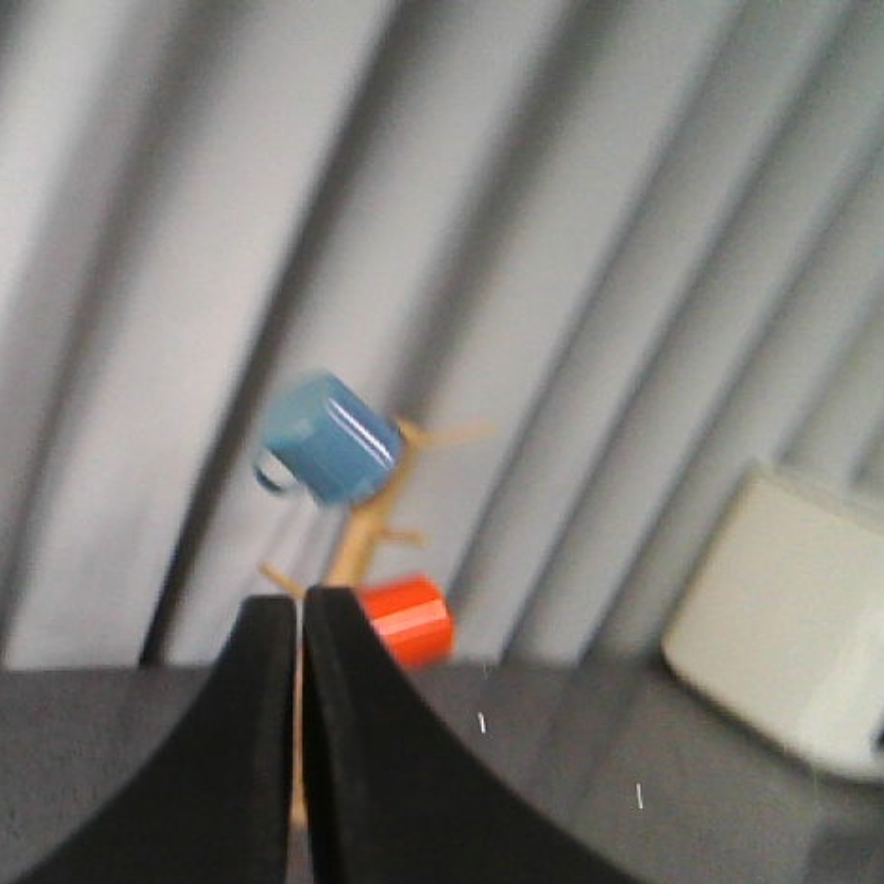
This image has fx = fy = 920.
What's the grasp width for the blue mug at x=337, y=448?
=> In reality, the blue mug at x=337, y=448 is 0.073 m wide.
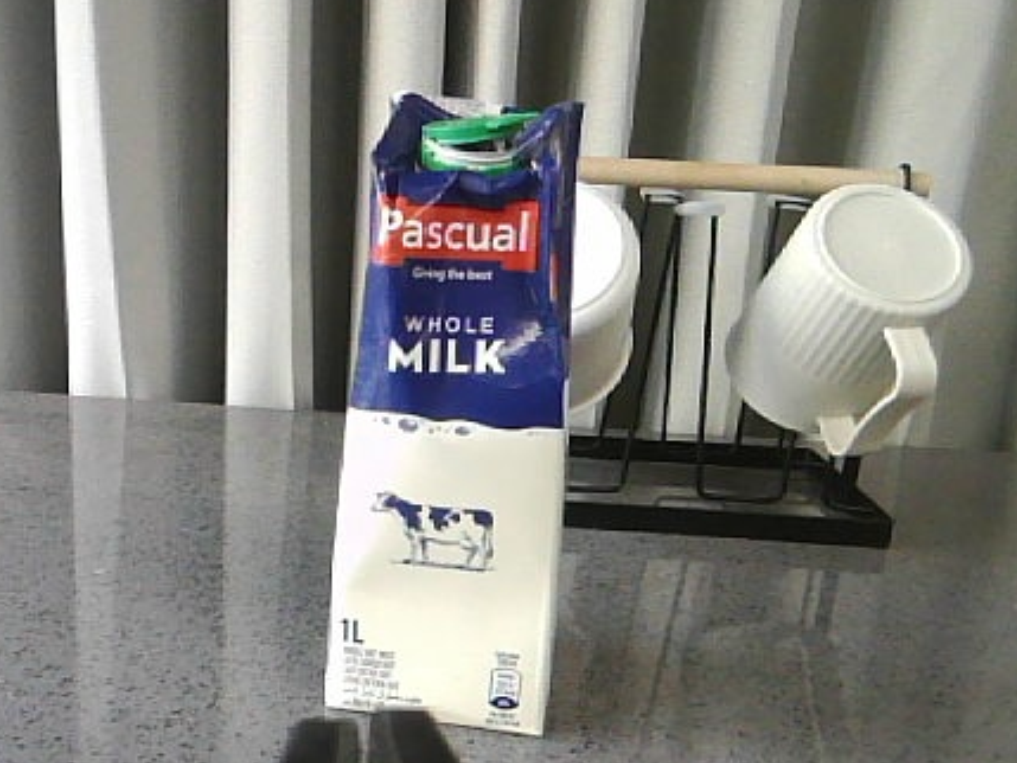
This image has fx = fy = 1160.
What's the grasp width for the cup at x=828, y=351?
=> In reality, the cup at x=828, y=351 is 0.084 m wide.
